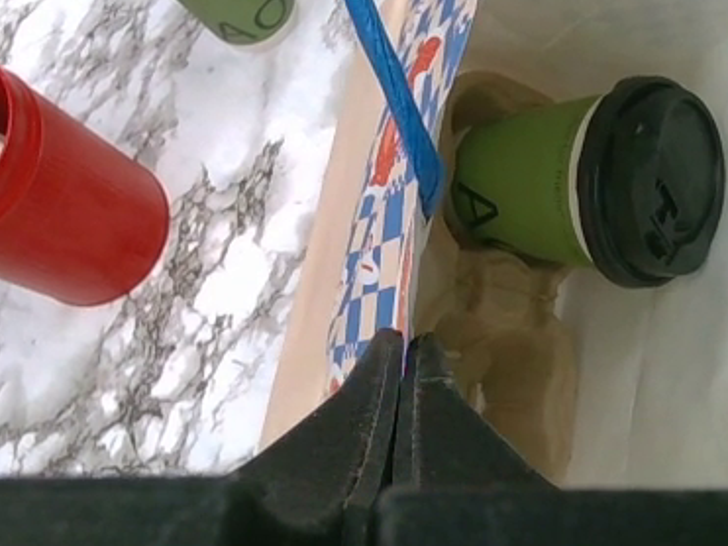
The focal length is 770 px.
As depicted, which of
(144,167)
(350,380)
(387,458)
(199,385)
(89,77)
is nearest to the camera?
(387,458)

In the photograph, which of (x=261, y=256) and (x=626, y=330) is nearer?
(x=626, y=330)

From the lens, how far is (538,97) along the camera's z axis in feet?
1.246

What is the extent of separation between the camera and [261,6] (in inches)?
19.78

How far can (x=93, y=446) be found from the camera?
0.503m

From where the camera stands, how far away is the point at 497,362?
387mm

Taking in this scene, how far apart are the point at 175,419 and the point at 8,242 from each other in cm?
14.6

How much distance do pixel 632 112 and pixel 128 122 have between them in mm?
386

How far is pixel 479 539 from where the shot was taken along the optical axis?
0.033 meters

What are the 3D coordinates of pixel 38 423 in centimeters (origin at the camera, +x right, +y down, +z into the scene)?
(-20.9, 9.6, 51.8)

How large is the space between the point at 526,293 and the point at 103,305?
294 mm

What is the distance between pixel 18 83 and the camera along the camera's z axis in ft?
1.347

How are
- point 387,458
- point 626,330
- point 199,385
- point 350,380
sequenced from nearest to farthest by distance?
point 387,458 → point 350,380 → point 626,330 → point 199,385

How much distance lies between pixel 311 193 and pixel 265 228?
37 millimetres

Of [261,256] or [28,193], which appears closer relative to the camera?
[28,193]

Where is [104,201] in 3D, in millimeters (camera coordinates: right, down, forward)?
(-151, -42, 466)

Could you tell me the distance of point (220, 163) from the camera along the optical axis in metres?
0.533

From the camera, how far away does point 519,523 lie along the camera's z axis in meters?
0.033

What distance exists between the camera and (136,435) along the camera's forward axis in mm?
497

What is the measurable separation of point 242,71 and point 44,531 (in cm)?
54.1

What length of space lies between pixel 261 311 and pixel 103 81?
0.223 m

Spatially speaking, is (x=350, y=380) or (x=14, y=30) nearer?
(x=350, y=380)

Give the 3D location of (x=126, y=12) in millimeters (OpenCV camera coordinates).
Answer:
(-177, -196, 590)
